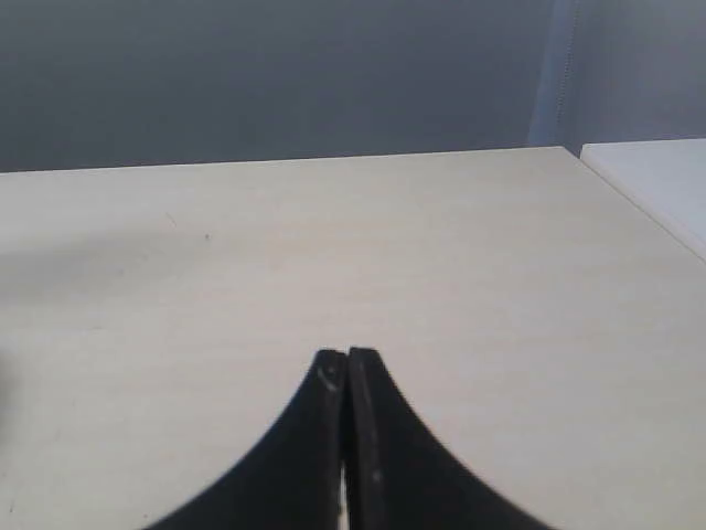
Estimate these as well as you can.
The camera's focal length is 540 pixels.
How much more remote from the camera is the spot at pixel (322, 183) than the spot at pixel (521, 373)?
[A] 0.228m [B] 0.145m
A
distance from camera to the spot at pixel (477, 170)?
[A] 0.404m [B] 0.602m
B
Please compute the straight-line distance between the spot at pixel (477, 170) and the spot at pixel (406, 505).
[A] 0.566m [B] 0.309m [C] 0.169m [D] 1.036m
A
